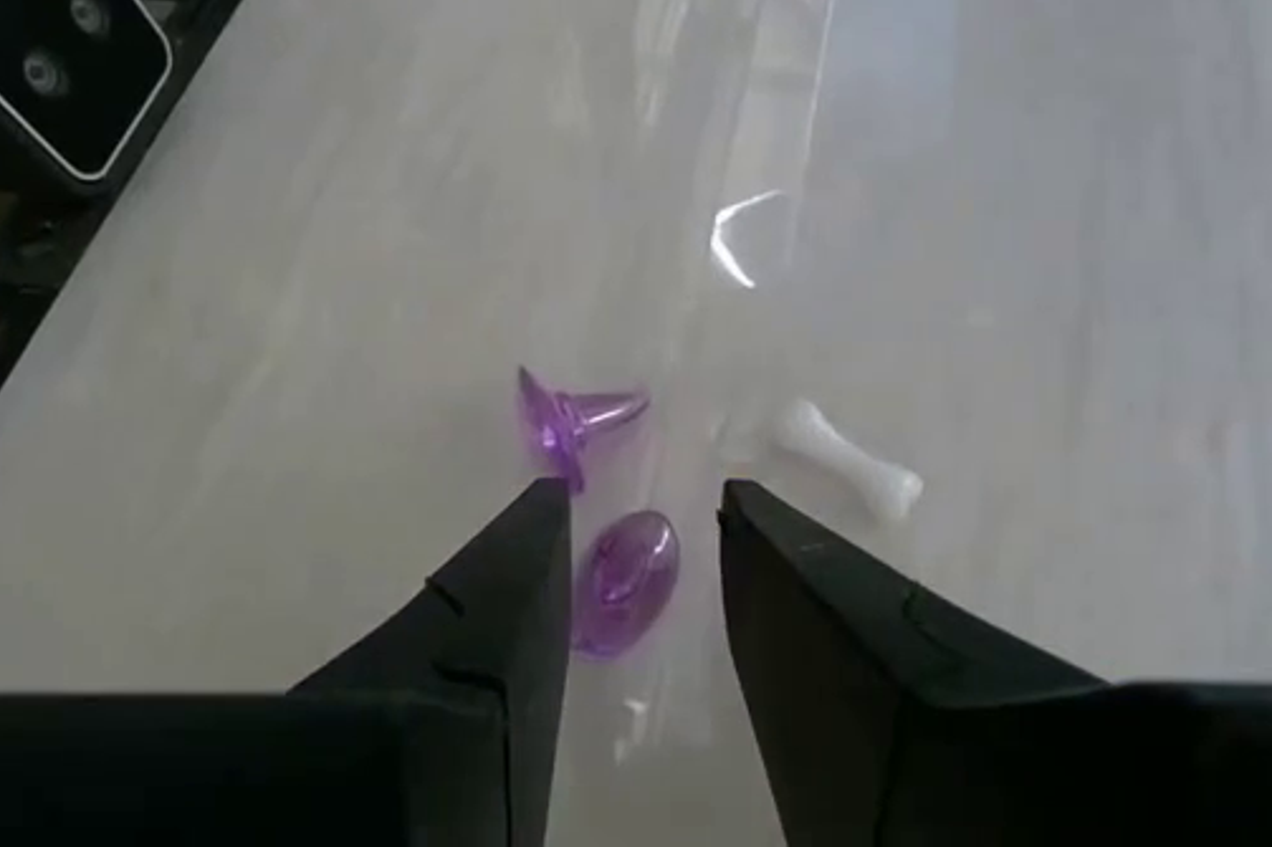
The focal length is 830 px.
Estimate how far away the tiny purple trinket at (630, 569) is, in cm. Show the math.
True size ≈ 2.5 cm
Opposite edges: (587, 656), (659, 513)
Size in the image = sqrt((659 - 587)^2 + (656 - 513)^2) = 160 px
Distance from the camera = focal length * true size / size in the image = 830 * 2.5 / 160 = 13.0 cm
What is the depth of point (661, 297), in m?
0.16
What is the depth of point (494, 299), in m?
0.16
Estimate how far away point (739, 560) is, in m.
0.10
